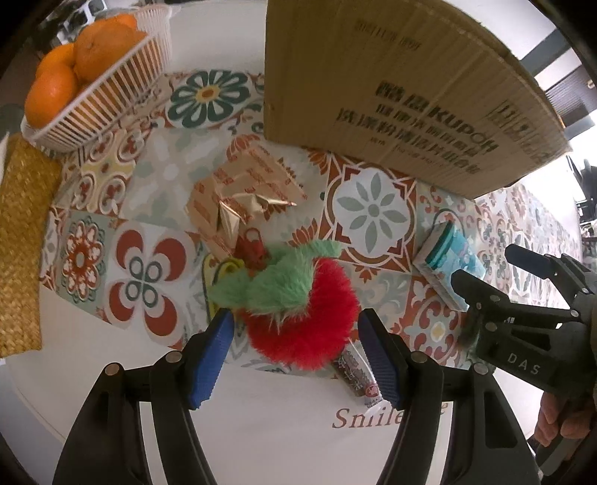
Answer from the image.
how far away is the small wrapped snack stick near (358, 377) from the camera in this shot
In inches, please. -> About 6.3 inches.
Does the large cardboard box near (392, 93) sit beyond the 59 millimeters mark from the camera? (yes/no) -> Yes.
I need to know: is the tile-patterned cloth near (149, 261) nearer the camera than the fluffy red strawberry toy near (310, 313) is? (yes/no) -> No.
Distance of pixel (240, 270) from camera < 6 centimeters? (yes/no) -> No.
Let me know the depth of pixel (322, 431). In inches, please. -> About 6.5 inches.
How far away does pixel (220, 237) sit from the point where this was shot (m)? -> About 0.155 meters.
